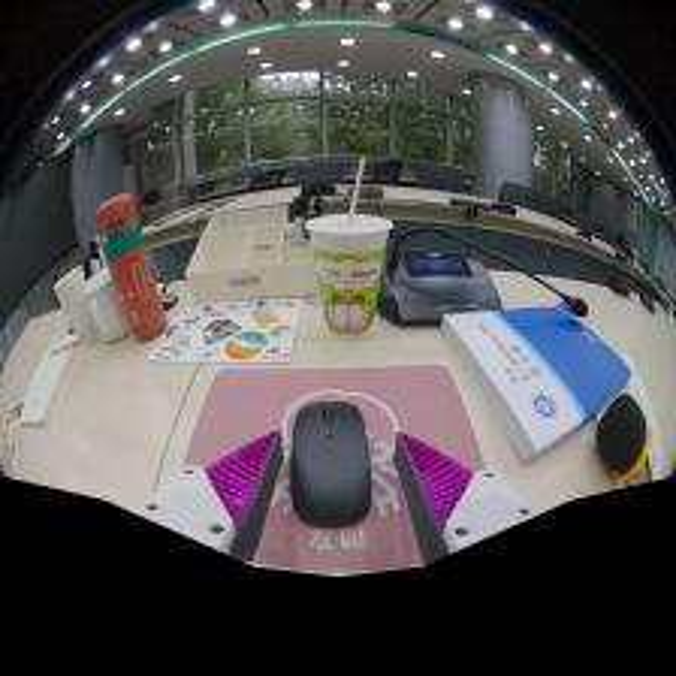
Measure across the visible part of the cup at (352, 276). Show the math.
True size ~ 6.7 cm
Endpoints: (318, 276), (381, 276)
Apparent size = 381 - 318 = 63 px
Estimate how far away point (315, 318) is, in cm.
36.0
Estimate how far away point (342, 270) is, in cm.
26.0
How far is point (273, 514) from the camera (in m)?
0.157
